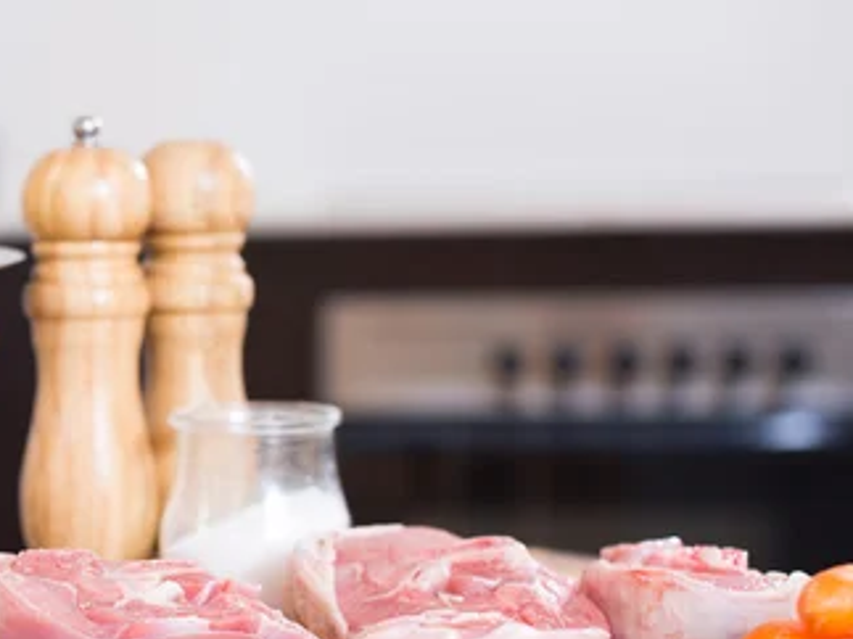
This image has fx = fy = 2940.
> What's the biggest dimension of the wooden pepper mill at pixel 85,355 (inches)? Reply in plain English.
Probably 6.8 inches.
